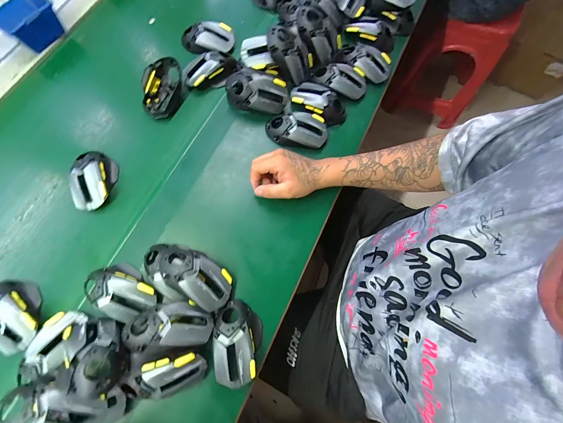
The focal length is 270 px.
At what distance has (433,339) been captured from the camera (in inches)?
9.85

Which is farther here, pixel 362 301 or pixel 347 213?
pixel 347 213

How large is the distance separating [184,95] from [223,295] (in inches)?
16.21

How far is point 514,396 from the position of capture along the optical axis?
180 millimetres

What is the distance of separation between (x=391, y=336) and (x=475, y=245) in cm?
13.5

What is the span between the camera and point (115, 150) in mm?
508

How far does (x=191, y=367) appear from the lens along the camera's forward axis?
0.379 m

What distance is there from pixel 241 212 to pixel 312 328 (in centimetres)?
29.0

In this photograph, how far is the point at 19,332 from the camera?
394 millimetres

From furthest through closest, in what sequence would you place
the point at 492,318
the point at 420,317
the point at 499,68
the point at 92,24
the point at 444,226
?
1. the point at 499,68
2. the point at 92,24
3. the point at 444,226
4. the point at 420,317
5. the point at 492,318

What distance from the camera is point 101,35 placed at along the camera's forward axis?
0.922 m

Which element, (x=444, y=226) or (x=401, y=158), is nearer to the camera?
(x=444, y=226)

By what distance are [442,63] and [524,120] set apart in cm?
118.7

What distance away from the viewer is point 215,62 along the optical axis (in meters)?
0.536

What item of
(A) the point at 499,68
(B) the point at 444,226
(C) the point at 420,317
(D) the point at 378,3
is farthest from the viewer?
(A) the point at 499,68

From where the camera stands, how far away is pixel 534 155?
254mm

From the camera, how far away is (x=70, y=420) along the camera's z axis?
332mm

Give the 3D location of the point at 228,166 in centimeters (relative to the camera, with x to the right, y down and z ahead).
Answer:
(-10.0, -8.4, 49.7)

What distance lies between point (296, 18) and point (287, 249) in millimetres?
451

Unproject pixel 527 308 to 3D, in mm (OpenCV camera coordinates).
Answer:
(183, 72, 198)

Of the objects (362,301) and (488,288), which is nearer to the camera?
(488,288)

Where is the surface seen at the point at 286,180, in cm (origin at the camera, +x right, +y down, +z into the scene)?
(0.8, -5.1, 44.6)

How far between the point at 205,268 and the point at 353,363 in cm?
29.1
